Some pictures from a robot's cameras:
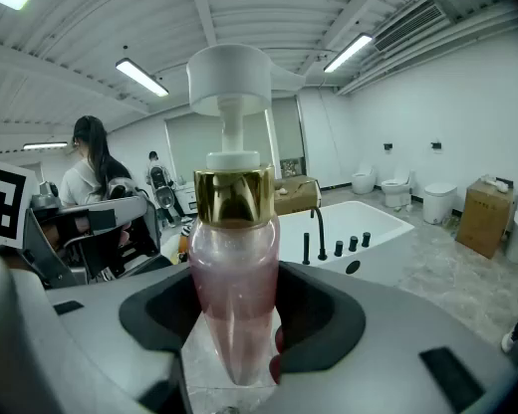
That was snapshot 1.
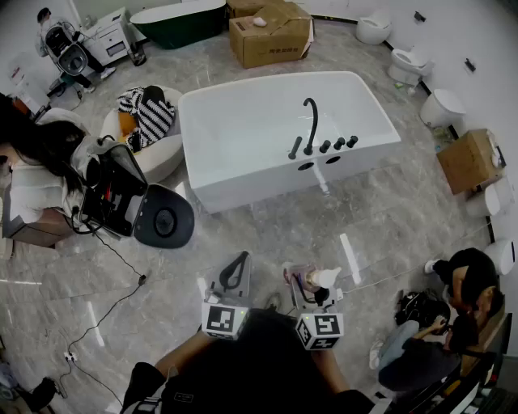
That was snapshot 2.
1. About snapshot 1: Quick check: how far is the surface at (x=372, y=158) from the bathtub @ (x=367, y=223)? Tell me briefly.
Around 2.91 m, point to point.
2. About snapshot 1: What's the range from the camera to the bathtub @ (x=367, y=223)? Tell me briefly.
Looks like 1.32 m.
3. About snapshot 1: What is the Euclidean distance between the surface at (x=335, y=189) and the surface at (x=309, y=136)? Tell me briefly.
Somewhere around 1.55 m.
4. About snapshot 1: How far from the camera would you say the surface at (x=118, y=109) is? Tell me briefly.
I'd estimate 2.18 m.
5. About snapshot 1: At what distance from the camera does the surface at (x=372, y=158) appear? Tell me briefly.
3.19 m from the camera.
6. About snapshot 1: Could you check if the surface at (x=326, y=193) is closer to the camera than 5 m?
Yes
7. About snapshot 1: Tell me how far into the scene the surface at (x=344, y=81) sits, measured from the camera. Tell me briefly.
Looks like 2.84 m.
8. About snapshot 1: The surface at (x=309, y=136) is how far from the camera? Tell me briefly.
Depth: 3.49 m.
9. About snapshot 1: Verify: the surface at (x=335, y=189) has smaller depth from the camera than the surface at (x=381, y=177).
No
